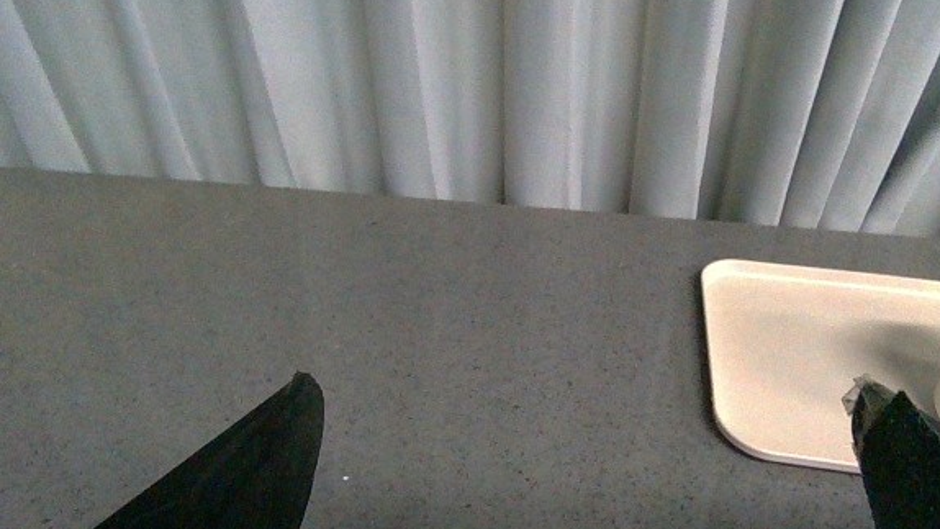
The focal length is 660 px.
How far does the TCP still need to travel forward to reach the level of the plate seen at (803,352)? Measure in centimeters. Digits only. 30.6
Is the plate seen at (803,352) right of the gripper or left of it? right
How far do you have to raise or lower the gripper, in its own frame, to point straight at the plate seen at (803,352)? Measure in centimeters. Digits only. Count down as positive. 23.0
